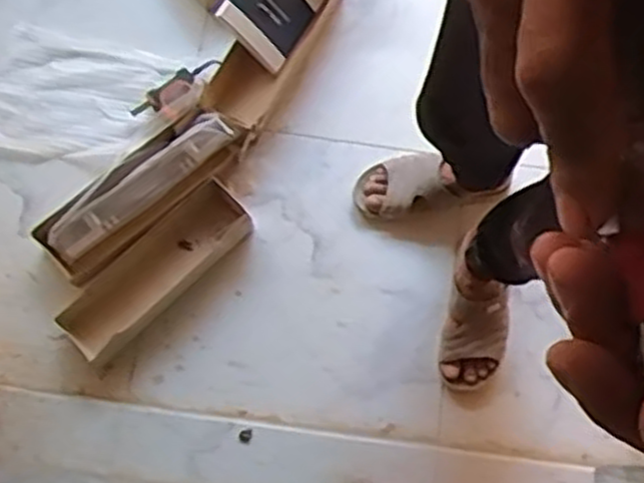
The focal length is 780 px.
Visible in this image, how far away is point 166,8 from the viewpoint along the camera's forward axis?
4.729 feet

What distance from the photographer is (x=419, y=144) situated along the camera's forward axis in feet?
4.43

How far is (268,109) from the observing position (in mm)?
1337

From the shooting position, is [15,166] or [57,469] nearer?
[57,469]

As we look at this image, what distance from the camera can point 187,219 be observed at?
1272mm

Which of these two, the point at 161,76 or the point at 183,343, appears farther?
the point at 161,76

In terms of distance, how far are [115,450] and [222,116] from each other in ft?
1.85

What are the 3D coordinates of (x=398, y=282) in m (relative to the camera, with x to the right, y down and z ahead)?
(0.127, 0.068, 1.296)

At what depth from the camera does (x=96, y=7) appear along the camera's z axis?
1434mm

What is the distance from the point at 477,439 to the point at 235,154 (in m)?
0.61

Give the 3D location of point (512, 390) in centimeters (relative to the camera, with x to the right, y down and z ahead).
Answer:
(30.5, 23.8, 123.9)

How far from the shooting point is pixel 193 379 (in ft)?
4.12

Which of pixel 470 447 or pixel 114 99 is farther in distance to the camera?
pixel 114 99

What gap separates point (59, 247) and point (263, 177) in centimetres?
35.1

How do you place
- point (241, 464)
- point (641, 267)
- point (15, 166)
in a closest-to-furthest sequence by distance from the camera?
point (641, 267), point (241, 464), point (15, 166)

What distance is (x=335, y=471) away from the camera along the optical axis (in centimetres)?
119.9

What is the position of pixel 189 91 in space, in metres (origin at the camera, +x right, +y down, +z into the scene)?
(-0.223, -0.253, 1.325)

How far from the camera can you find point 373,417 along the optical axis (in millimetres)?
1225

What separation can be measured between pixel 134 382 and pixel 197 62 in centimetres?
57.5

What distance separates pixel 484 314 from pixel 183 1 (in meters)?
0.79

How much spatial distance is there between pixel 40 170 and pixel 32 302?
8.77 inches

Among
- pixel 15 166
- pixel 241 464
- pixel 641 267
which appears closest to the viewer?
pixel 641 267

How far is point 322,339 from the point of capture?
1.28 metres
